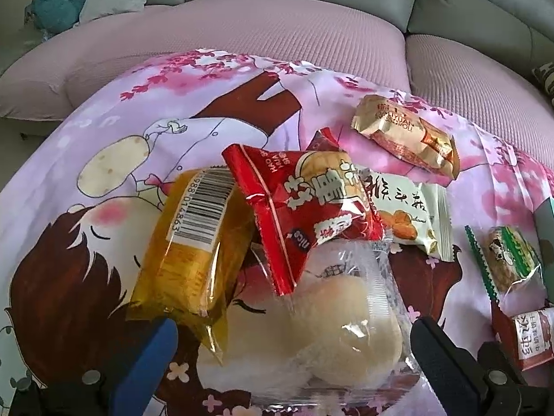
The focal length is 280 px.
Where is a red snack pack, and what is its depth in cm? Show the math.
Position in the image: (307, 199)
Edge pixels: (256, 221), (360, 180)
Apparent size = √((360 - 256)² + (221 - 180)²) = 112 px
Real size ≈ 4.9 cm
Depth = focal length × real size / apparent size = 280 × 4.9 / 112 = 12.2 cm
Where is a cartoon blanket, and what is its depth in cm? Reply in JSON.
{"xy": [62, 207], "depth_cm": 16.1}
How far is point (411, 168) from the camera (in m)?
0.22
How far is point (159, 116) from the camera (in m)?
0.22
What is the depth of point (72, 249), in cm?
14.7
